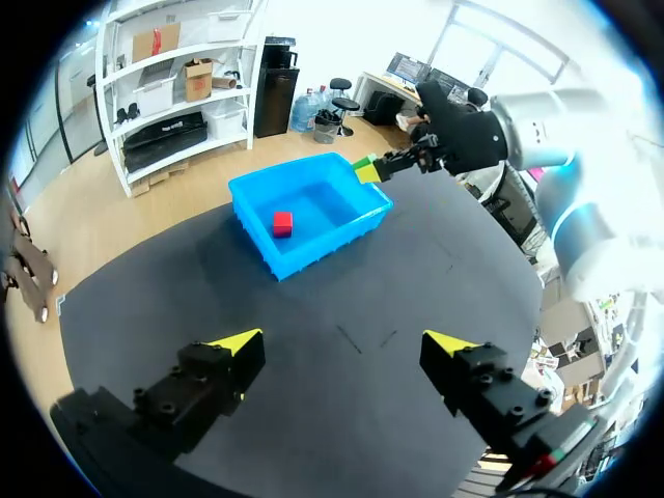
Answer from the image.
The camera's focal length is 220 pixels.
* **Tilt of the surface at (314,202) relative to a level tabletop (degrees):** 2 deg
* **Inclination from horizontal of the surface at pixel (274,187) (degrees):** 85 deg
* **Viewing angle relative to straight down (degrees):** 38 deg
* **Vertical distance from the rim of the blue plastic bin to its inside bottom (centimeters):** 6.9 centimeters
